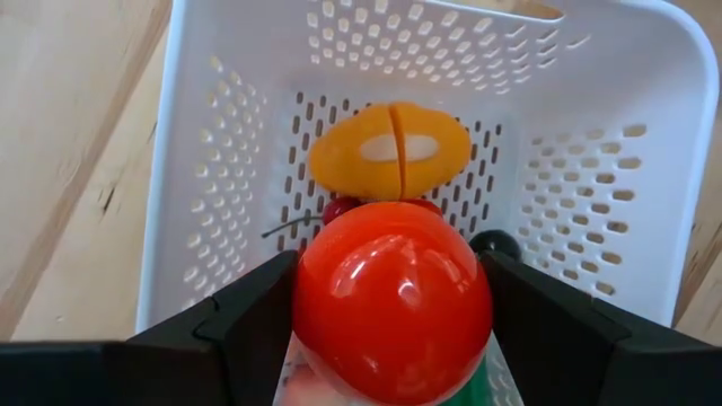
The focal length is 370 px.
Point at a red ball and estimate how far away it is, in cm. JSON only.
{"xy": [392, 298], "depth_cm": 8.3}
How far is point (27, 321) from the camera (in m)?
0.173
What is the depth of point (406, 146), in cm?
15.1
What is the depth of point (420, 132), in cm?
15.3
